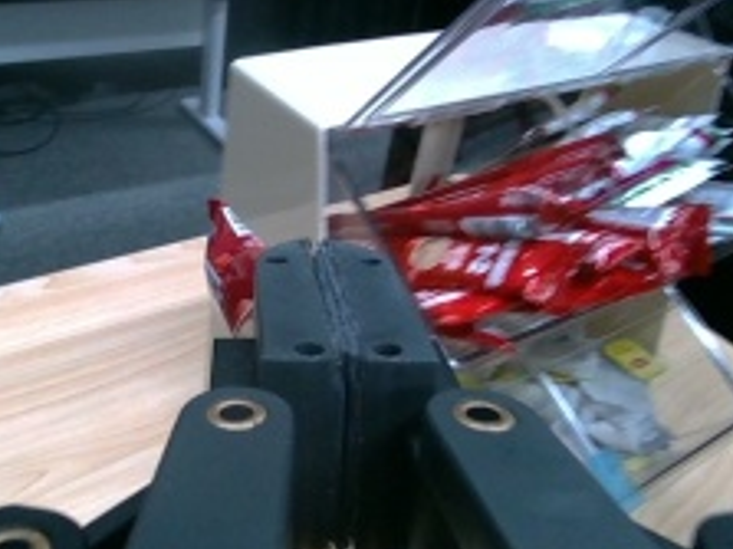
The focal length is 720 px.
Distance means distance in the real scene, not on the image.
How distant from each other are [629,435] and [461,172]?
17.3 cm

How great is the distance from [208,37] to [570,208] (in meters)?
1.866

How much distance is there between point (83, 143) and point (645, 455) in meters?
1.837

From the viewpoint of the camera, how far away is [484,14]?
0.197 m

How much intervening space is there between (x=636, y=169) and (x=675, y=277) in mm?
81

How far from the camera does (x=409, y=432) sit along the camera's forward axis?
0.083 m

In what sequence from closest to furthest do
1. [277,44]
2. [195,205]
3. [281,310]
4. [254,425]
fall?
[254,425] < [281,310] < [195,205] < [277,44]

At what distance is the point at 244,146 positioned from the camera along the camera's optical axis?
0.944 ft

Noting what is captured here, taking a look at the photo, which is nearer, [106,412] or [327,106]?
[327,106]

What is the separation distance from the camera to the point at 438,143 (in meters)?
0.385

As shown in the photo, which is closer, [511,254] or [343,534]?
[343,534]

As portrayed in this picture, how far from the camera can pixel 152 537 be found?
0.177 feet

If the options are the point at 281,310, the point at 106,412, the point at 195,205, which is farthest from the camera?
the point at 195,205

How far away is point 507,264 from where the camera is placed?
9.86 inches

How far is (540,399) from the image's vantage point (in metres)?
0.418

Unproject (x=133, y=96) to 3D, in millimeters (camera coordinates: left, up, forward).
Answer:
(747, 570, 2190)

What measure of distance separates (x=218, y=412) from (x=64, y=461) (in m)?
0.382

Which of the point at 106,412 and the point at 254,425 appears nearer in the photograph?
the point at 254,425

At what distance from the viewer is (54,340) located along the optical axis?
1.555ft

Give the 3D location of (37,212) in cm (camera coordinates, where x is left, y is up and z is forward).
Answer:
(79.5, 15.1, 162.5)

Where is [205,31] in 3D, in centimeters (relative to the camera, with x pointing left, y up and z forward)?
(45.9, 69.5, 197.6)

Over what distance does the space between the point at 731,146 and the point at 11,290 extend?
18.59 inches

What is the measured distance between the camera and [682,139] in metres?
0.358
